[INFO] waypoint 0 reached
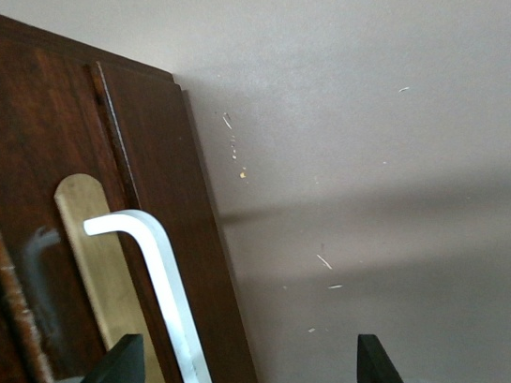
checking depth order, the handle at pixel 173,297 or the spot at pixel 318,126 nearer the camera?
The handle at pixel 173,297.
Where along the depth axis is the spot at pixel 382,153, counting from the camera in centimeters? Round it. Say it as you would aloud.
Twenty-eight centimetres.
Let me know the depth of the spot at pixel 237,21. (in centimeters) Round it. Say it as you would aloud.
Twenty-nine centimetres.
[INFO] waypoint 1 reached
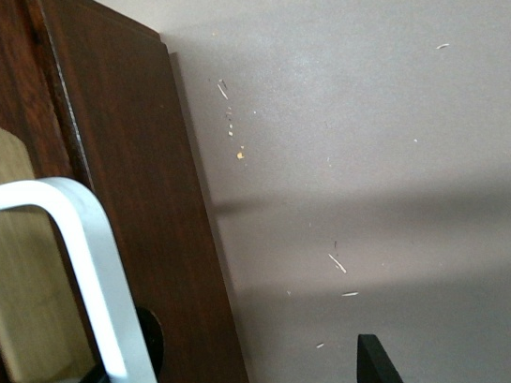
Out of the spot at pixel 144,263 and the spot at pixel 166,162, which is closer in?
The spot at pixel 144,263.
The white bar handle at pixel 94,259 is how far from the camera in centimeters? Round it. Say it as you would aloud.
Eleven centimetres.
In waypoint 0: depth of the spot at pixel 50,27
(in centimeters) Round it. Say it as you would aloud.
Thirty-two centimetres.
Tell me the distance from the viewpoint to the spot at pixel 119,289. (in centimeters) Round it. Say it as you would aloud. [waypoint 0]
Eighteen centimetres.
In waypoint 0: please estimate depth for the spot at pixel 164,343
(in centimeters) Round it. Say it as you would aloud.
Twenty centimetres.
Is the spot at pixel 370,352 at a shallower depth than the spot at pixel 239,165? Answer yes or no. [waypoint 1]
Yes.
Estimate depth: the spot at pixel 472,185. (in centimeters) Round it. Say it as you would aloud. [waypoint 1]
Twenty-one centimetres.
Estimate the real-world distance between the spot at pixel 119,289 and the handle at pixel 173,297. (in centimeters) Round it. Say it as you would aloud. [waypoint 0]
Three centimetres.
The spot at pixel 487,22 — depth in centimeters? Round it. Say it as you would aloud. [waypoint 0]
Twenty-five centimetres.
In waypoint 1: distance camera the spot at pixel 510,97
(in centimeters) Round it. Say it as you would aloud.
Twenty centimetres.
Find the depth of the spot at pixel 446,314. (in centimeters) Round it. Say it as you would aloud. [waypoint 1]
Twenty-three centimetres.
